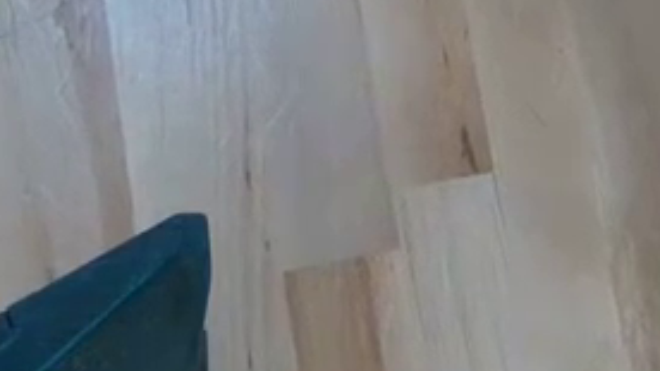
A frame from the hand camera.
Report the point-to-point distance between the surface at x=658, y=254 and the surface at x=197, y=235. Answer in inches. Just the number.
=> 10.2
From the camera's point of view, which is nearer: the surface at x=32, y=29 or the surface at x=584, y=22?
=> surface at x=32, y=29
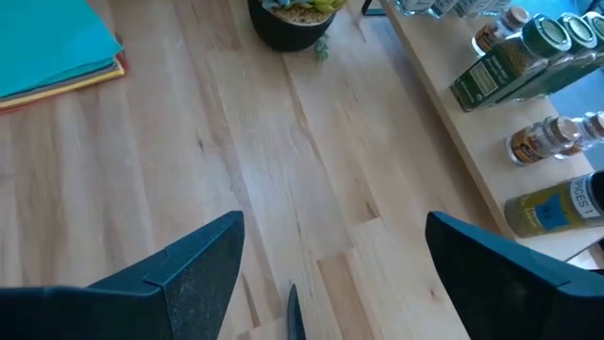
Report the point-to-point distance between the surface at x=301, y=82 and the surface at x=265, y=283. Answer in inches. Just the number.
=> 8.9
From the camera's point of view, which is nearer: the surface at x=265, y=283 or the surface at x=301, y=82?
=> surface at x=265, y=283
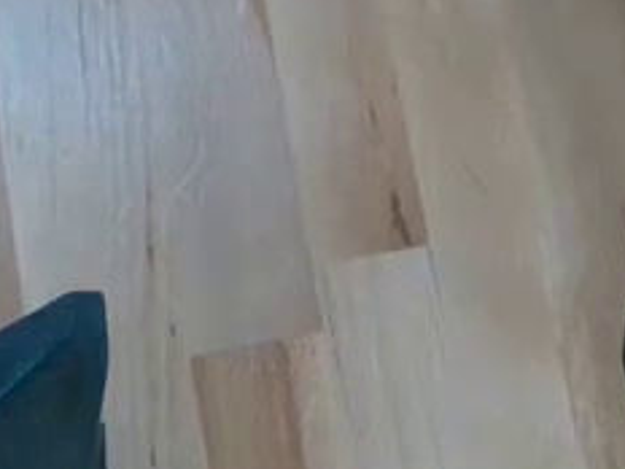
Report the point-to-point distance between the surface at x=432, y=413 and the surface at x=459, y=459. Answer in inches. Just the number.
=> 0.7
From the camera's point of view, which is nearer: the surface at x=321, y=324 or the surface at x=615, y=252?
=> surface at x=321, y=324
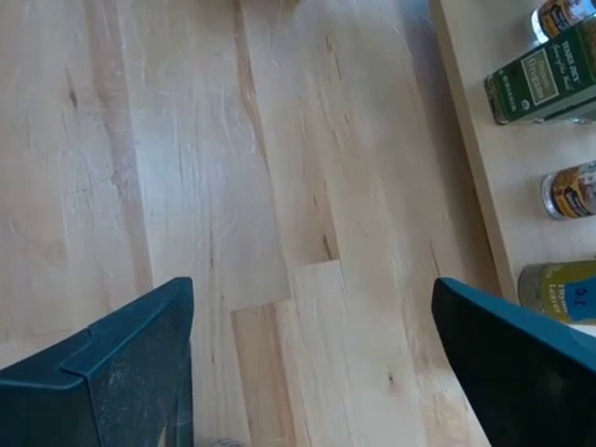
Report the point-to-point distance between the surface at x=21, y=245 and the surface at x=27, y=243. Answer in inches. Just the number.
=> 0.1
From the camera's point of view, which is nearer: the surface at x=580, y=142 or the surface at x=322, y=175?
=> surface at x=322, y=175
